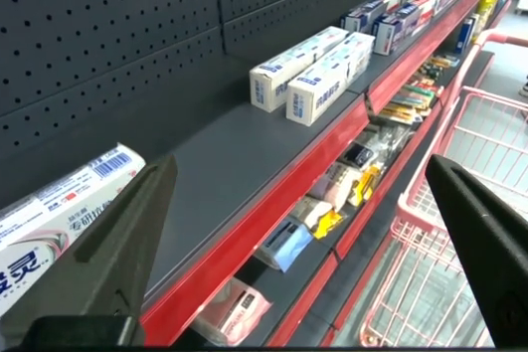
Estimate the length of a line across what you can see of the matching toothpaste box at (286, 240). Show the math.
Physical size ≈ 12.9 cm
Edge pixels: (267, 265), (302, 222)
Size in the image = √((302 − 267)² + (265 − 222)²) = 55 px
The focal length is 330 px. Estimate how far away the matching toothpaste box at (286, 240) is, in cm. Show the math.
Depth = focal length × physical size / size in the image = 330 × 12.9 / 55 = 77.4 cm
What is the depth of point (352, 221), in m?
0.851
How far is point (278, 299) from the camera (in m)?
0.705
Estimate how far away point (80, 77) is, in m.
0.450
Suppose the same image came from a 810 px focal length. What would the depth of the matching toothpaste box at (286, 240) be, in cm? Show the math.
Depth = focal length × physical size / size in the image = 810 × 12.9 / 55 = 190.0 cm
